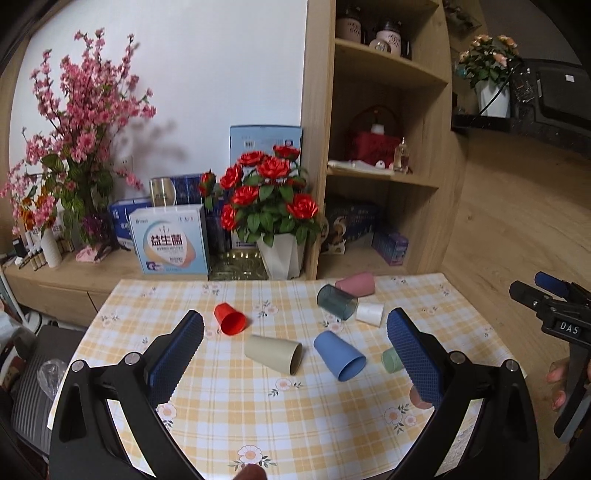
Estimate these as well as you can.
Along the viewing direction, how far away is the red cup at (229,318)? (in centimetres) 52.3 centimetres.
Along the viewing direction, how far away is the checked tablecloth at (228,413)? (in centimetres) 32.1 centimetres.
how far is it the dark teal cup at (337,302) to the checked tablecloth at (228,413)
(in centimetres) 37.2 centimetres.
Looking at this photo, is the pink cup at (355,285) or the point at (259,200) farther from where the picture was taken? The pink cup at (355,285).
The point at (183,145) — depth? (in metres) 0.832 metres.
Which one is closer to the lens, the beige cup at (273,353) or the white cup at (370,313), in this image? The beige cup.
